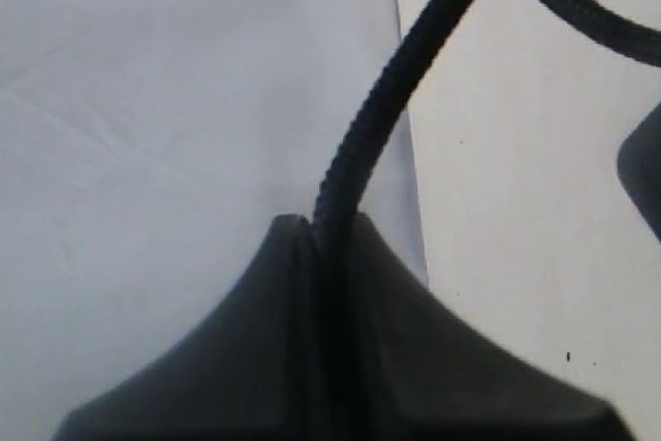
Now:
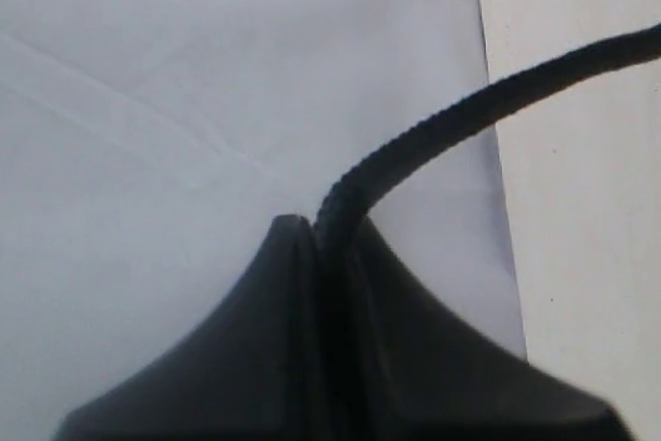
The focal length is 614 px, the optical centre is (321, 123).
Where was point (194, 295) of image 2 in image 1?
[81, 299]
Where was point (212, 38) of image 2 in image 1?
[106, 23]
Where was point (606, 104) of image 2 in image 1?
[507, 94]
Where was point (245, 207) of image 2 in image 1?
[141, 204]
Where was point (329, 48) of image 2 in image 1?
[237, 34]
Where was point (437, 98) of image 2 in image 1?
[351, 87]
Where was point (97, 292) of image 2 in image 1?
out of view
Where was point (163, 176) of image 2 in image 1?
[48, 172]
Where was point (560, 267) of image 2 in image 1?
[465, 261]
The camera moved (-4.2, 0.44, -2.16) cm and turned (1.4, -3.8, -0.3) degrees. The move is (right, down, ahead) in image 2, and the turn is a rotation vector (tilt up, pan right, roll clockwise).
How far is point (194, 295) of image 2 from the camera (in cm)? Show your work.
Match in image 1: (81, 299)
Lens distortion: small
Corrected for the turn = (81, 299) rotated by (-1.4, 3.8, 0.3) degrees = (124, 310)
Parallax in x = 124 − 194 = -70 px
Pixels from centre = 124 − 321 = -197 px
Depth = (focal length × move right − pixels from centre × move ahead) ÷ parallax = (614 × (-4.2) − (-197) × (-2.16)) ÷ (-70) = (-2578.8 − 425.52) ÷ (-70) = -3004.32 ÷ (-70) = 42.9 cm
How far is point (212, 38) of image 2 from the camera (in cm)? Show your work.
Match in image 1: (106, 23)
Lens distortion: small
Corrected for the turn = (106, 23) rotated by (-1.4, 3.8, 0.3) degrees = (152, 39)
Parallax in x = 152 − 212 = -60 px
Pixels from centre = 152 − 321 = -169 px
Depth = (focal length × move right − pixels from centre × move ahead) ÷ parallax = (614 × (-4.2) − (-169) × (-2.16)) ÷ (-60) = (-2578.8 − 365.04) ÷ (-60) = -2943.84 ÷ (-60) = 49.1 cm
